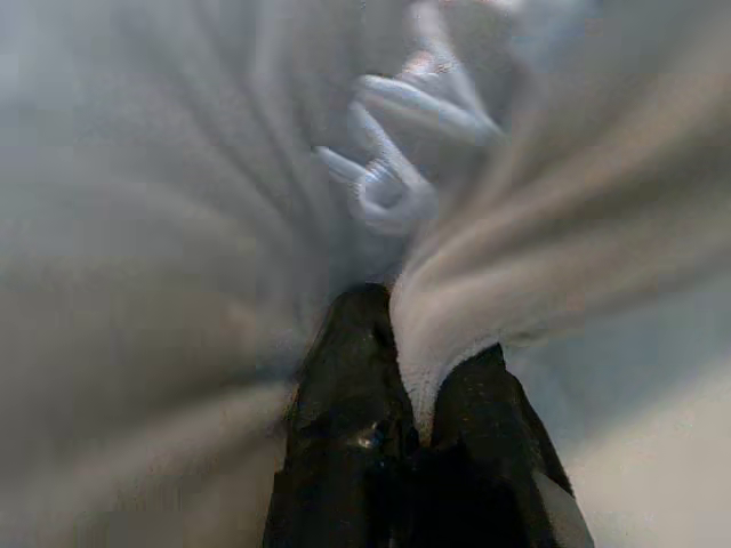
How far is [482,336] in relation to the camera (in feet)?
0.217

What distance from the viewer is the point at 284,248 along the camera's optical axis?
0.273ft

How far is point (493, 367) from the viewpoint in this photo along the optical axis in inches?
2.57

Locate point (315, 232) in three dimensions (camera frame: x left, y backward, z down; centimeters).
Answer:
(0.9, -8.3, -0.7)

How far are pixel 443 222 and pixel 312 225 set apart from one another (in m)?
0.024

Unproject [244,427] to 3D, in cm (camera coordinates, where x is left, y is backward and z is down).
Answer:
(1.8, -6.8, 2.3)

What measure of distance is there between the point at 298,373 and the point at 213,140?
4.2 cm

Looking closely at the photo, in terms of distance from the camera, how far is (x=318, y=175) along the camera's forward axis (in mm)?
81

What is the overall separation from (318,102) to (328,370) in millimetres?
46

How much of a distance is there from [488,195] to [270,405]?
1.82 inches

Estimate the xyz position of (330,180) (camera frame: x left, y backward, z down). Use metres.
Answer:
(0.006, -0.081, -0.016)

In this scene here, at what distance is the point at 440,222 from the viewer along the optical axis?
72 millimetres

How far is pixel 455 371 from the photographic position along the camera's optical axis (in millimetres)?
63

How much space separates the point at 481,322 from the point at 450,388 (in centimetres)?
1.1

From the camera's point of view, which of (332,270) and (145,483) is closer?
(145,483)

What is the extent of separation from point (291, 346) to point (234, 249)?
0.78 inches

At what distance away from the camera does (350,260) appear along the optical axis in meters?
0.083

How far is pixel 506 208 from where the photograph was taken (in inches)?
2.66

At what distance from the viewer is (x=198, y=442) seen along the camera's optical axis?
0.067m
